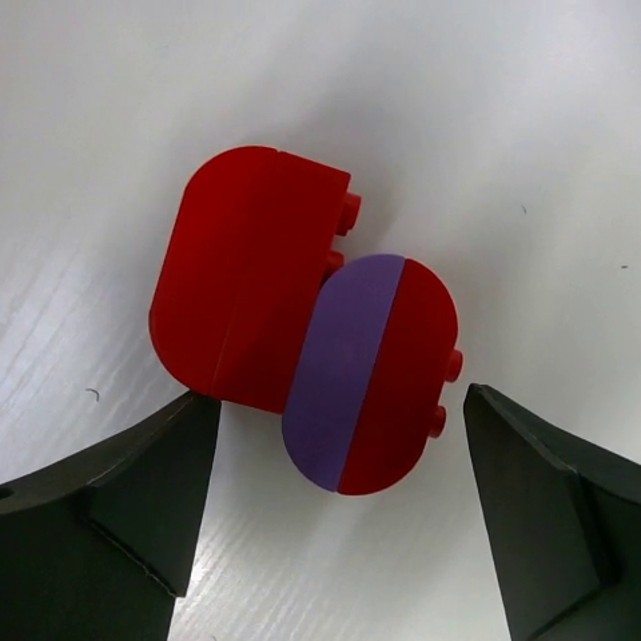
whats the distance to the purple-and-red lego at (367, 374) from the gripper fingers approximately 2 cm
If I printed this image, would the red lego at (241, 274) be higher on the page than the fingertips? yes
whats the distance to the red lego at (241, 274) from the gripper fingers approximately 5 cm
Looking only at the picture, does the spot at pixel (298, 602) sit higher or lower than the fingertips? lower
